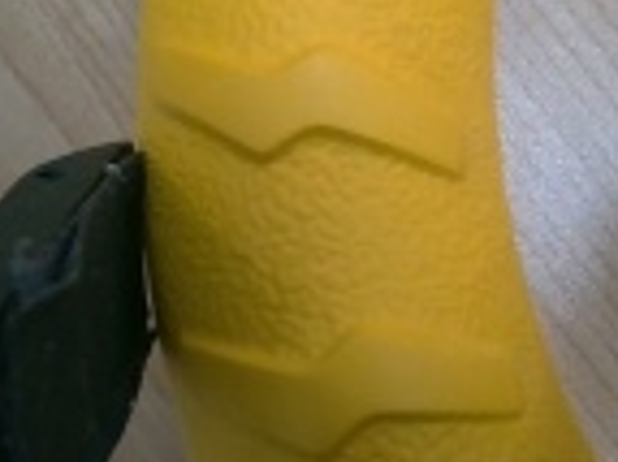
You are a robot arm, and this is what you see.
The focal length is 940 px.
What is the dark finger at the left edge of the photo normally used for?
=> Gripping objects
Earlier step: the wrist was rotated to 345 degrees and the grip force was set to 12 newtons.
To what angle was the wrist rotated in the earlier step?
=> 345 degrees
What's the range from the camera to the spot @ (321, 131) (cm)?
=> 8.4 centimetres.
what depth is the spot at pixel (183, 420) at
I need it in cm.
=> 8.4 centimetres.
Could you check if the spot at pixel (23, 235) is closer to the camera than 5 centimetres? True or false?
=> False.
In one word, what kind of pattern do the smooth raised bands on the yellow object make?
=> Zigzag
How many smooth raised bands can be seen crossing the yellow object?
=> Two
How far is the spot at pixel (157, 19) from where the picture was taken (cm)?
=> 8.1 centimetres.
